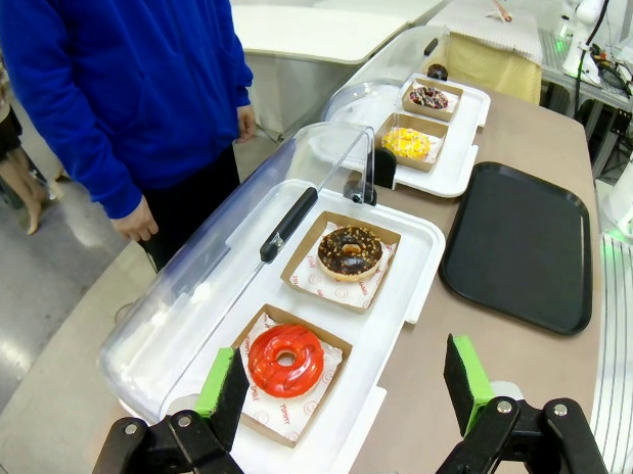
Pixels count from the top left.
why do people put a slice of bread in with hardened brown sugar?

The sugar absorbs moisture from the bread and softens.

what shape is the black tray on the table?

rectangle with rounded corners

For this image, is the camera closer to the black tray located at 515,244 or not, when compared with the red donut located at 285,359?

No.

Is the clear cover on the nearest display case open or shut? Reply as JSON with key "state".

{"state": "open"}

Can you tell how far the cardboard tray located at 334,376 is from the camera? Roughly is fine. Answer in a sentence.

The range from the camera to the cardboard tray located at 334,376 is 42 cm.

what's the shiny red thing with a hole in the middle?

a glazed donut

